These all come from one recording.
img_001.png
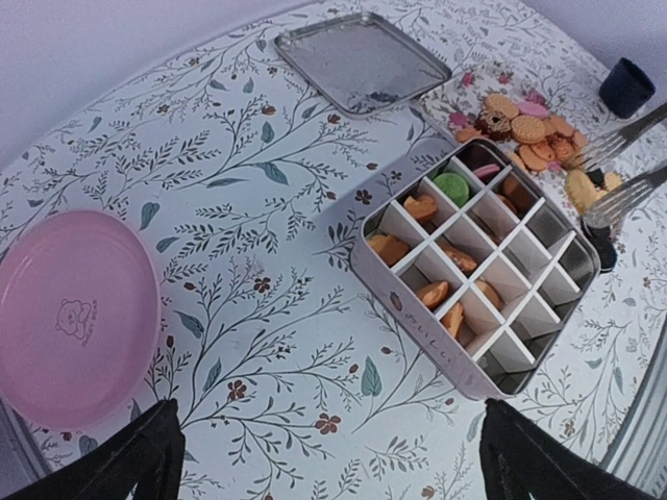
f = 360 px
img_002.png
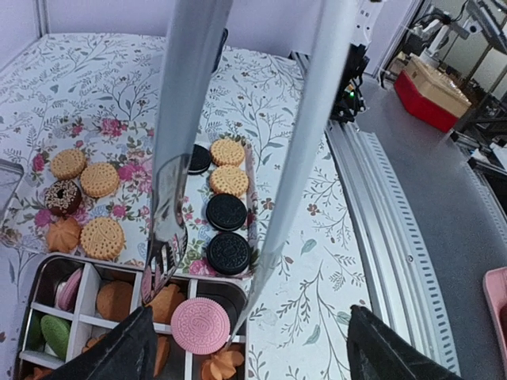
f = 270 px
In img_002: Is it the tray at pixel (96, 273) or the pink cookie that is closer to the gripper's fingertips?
The pink cookie.
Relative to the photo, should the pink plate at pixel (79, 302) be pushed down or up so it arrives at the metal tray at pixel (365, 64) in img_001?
Up.
